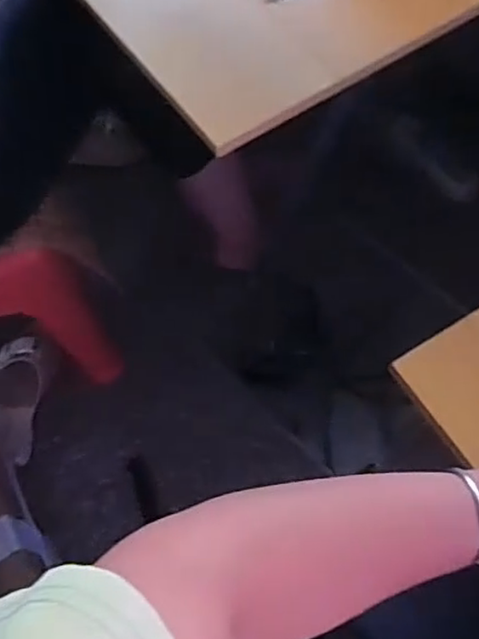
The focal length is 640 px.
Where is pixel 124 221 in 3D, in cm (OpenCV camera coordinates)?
(-15.6, -13.2, 87.2)

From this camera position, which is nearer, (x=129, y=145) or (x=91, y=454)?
(x=129, y=145)

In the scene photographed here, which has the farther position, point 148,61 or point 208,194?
point 208,194

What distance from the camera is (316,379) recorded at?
0.964m

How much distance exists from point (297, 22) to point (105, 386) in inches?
22.37

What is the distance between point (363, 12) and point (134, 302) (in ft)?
1.588

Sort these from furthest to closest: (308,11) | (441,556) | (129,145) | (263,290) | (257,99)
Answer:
1. (263,290)
2. (129,145)
3. (308,11)
4. (257,99)
5. (441,556)

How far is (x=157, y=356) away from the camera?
0.921 meters

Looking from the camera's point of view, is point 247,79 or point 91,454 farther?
point 91,454

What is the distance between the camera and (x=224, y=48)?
0.560m

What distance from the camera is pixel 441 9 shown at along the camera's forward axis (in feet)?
1.932

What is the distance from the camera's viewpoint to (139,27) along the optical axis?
22.71 inches

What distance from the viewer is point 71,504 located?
0.928m

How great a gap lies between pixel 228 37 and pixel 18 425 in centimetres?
62.4

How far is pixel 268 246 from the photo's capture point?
91.7 cm

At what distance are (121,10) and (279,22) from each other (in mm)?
145

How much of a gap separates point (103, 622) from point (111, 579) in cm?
1.5

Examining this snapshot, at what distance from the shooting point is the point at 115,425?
0.938m

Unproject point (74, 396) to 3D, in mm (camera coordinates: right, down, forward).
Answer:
(-242, 113, 936)

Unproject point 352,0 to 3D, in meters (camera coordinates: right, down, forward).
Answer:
(0.105, -0.295, 0.597)

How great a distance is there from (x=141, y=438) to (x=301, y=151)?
1.554 feet

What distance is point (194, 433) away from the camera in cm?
92.0

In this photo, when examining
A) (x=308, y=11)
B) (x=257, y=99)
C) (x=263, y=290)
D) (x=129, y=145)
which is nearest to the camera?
(x=257, y=99)
